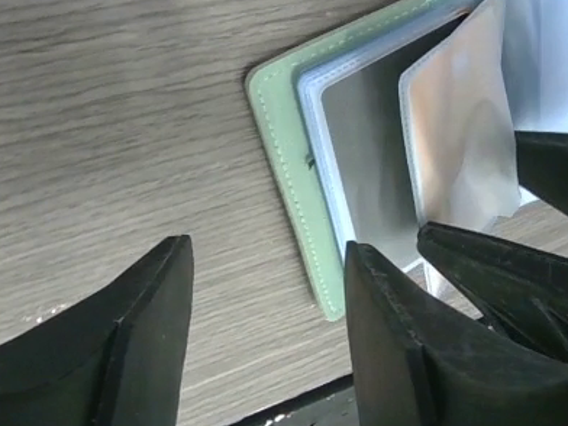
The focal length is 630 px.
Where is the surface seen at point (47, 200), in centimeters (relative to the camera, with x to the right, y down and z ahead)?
(-6.1, -0.3, 16.1)

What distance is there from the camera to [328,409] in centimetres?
27.2

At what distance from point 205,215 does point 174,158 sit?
0.074 ft

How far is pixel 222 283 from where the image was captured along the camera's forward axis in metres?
0.205

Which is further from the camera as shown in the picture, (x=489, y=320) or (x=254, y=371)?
(x=254, y=371)

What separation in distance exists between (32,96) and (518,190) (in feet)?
0.548

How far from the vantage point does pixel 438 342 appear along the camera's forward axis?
8.3 centimetres

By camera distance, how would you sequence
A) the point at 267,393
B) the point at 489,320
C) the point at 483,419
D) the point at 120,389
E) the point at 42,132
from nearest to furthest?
the point at 483,419
the point at 120,389
the point at 42,132
the point at 489,320
the point at 267,393

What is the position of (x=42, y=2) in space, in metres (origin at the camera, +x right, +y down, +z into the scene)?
(-0.053, -0.047, 0.134)

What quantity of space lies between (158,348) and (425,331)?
0.134ft

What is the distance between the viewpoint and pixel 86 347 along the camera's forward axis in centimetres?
8.1

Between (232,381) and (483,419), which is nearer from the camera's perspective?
(483,419)

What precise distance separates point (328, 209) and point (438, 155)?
3.9cm

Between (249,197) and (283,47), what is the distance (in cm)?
4.7

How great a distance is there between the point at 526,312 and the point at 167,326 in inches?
4.36

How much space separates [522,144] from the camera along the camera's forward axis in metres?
0.199

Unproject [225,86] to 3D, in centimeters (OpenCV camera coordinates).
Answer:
(-1.6, -3.4, 16.6)

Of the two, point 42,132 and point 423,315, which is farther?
point 42,132

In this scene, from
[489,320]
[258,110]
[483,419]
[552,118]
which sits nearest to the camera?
[483,419]

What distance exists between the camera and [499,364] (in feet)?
0.239

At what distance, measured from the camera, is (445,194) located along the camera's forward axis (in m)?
0.206

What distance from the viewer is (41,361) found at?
0.074 metres

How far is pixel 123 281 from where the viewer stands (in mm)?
110
